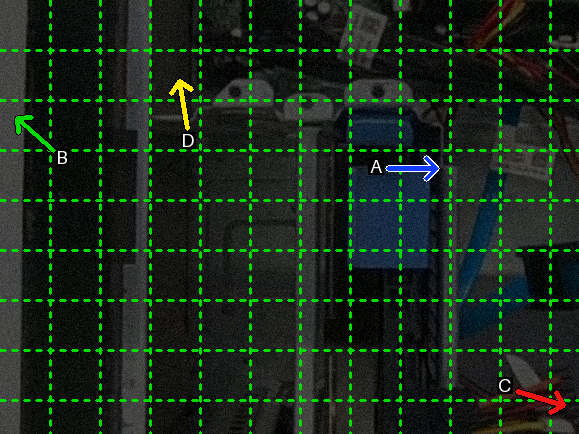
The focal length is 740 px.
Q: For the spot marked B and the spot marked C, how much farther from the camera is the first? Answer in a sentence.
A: Seen from the camera, the spot marked B lies further off than the spot marked C by about 15 cm.
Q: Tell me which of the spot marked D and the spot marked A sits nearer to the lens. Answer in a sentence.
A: Comparing the spot marked D with the spot marked A, the nearer to the camera is the spot marked A.
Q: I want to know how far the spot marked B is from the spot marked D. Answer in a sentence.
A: Measured in 3D, the distance from the spot marked B to the spot marked D is 10 cm.
